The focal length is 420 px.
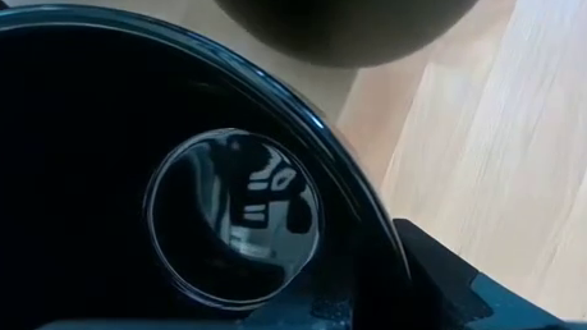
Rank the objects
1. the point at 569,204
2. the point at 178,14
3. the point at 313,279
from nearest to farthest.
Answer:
the point at 313,279, the point at 569,204, the point at 178,14

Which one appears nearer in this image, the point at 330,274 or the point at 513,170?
the point at 330,274

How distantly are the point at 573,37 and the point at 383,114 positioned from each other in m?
0.16

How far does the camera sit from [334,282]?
0.07 meters

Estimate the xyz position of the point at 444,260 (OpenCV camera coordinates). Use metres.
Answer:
(0.029, 0.019, 0.078)

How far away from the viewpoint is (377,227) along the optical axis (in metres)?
0.08

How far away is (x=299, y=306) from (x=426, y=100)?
0.910 ft

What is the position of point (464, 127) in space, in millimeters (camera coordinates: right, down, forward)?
(131, -29, 306)

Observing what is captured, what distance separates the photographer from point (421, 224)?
0.31 meters

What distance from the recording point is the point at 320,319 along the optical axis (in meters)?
0.06

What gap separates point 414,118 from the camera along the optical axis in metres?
0.31

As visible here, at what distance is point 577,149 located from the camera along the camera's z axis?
0.29m

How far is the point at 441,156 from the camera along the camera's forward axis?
12.13 inches

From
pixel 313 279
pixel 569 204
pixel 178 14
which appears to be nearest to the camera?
pixel 313 279

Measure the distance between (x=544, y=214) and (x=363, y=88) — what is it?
16.7cm

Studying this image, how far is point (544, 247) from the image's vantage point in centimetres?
29.4

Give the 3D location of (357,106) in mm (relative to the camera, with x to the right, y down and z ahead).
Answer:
(50, -45, 319)

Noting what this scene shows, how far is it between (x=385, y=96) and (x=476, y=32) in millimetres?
86

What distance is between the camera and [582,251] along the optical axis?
0.29 m

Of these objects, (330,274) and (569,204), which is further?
(569,204)

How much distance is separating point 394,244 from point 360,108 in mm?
246

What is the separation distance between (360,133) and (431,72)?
0.07m
